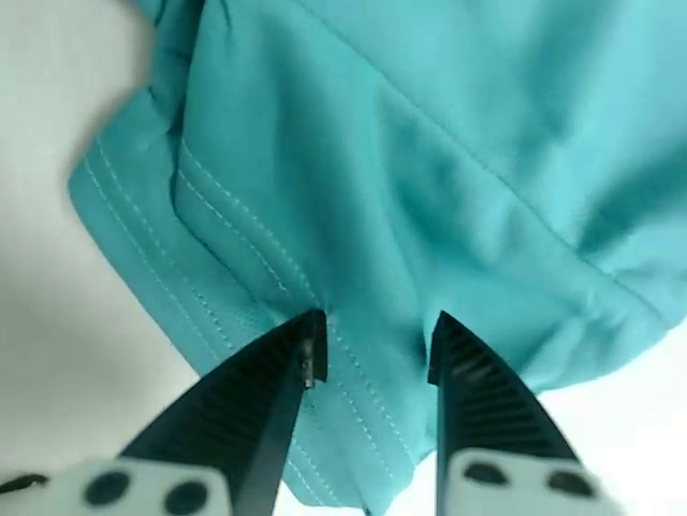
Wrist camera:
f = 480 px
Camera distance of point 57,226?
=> 0.121 meters.
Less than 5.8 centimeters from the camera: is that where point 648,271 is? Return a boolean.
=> False
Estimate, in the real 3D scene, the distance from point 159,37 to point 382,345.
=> 0.092 meters.
